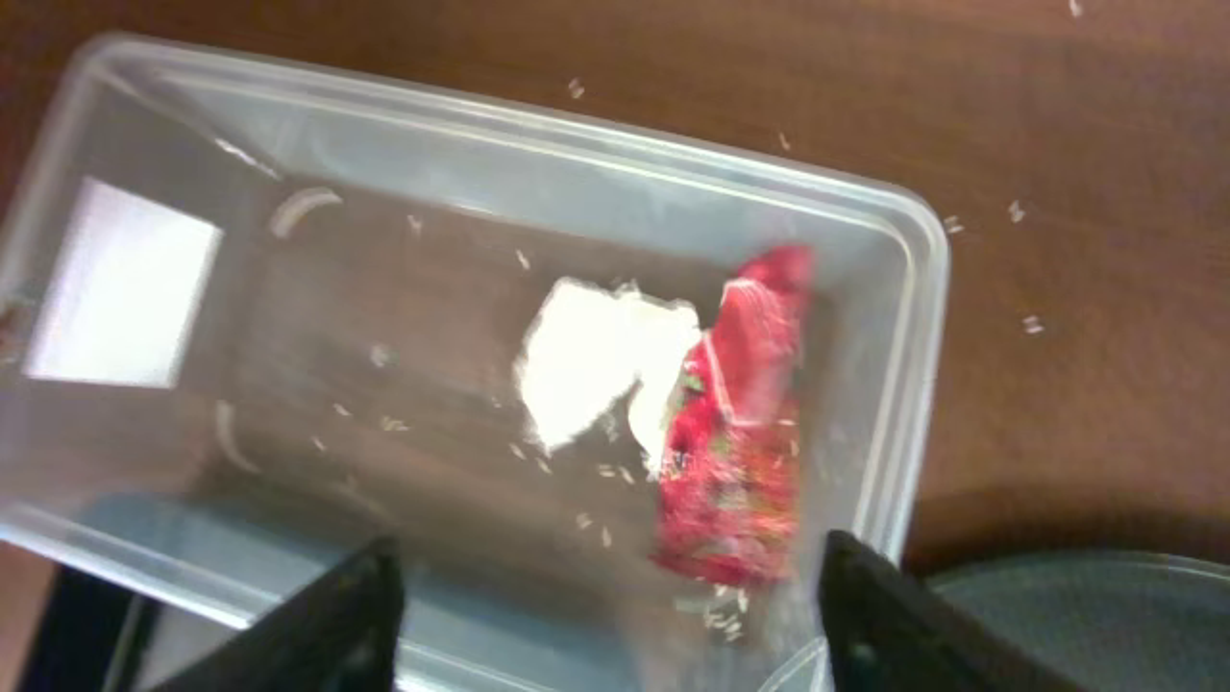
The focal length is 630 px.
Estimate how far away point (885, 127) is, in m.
0.30
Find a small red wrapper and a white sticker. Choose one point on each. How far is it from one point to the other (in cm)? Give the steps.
Small red wrapper: at (740, 452), depth ≈ 28.4 cm
White sticker: at (125, 304), depth ≈ 26.5 cm
Offset across the image ≈ 27.5 cm
Depth offset = 28.4 - 26.5 = 1.9 cm
Distance = √(offset across the image² + depth offset²) = √(27.5² + 1.9²) = 27.6 cm
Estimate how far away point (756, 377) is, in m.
0.28
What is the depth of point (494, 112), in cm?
22.9
